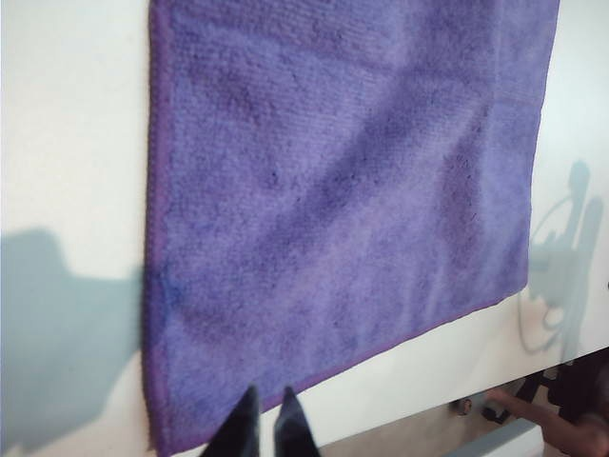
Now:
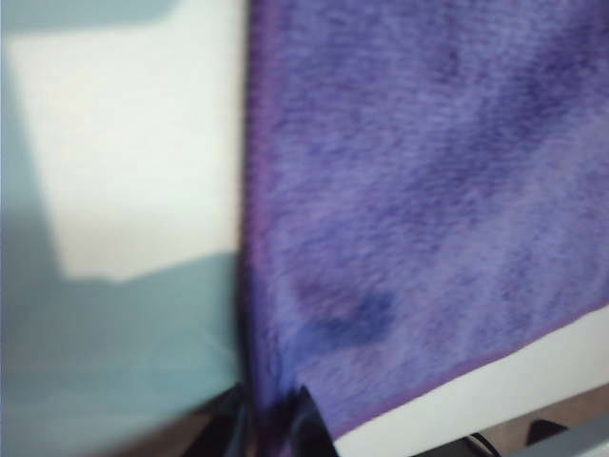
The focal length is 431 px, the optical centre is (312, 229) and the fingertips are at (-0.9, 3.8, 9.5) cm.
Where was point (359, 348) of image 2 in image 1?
[228, 357]
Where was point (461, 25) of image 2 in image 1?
[275, 158]
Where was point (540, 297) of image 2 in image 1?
[361, 326]
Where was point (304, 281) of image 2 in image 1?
[188, 309]
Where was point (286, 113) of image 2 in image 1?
[172, 206]
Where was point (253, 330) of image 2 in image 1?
[150, 338]
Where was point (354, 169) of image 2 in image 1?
[218, 238]
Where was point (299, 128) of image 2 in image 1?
[180, 213]
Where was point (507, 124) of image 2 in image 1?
[312, 211]
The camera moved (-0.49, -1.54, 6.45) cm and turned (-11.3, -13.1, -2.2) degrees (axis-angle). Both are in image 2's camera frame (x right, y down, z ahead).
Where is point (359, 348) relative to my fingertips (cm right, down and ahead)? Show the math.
Match in image 1: (228, 357)
Lens distortion: small
Without the rotation = (228, 357) rotated by (11.3, 13.1, 2.2) degrees = (326, 265)
Disparity in y = 265 - 348 = -83 px
Pixels from centre = 265 - 229 = 36 px
Depth = (focal length × move down - pixels from centre × move ahead) / disparity = (431 × (-1.54) - 36 × 6.45) / (-83) = (-663.74 - 232.2) / (-83) = -895.94 / (-83) = 10.8 cm
Right of the camera = (x - centre x) × depth / focal length = (359 - 312) × 10.8 / 431 = 1.2 cm
Down from the camera = (y - centre y) × depth / focal length = (348 - 229) × 10.8 / 431 = 3.0 cm
Offset = (right, down, depth) - fingertips = (1.2, 3.0, 10.8) - (-0.9, 3.8, 9.5) = (2.1, -0.8, 1.3) cm
Between the fingers? no
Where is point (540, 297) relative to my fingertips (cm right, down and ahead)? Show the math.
Match in image 1: (361, 326)
Lens distortion: small
Without the rotation = (361, 326) rotated by (11.3, 13.1, 2.2) degrees = (461, 246)
Disparity in x = 461 - 540 = -79 px
Pixels from centre = 461 - 312 = 149 px
Depth = (focal length × move right - pixels from centre × move ahead) / disparity = (431 × (-0.49) - 149 × 6.45) / (-79) = (-211.19 - 961.05) / (-79) = -1172.24 / (-79) = 14.8 cm
Right of the camera = (x - centre x) × depth / focal length = (540 - 312) × 14.8 / 431 = 7.8 cm
Down from the camera = (y - centre y) × depth / focal length = (297 - 229) × 14.8 / 431 = 2.3 cm
Offset = (right, down, depth) - fingertips = (7.8, 2.3, 14.8) - (-0.9, 3.8, 9.5) = (8.7, -1.5, 5.3) cm
Between the fingers? no
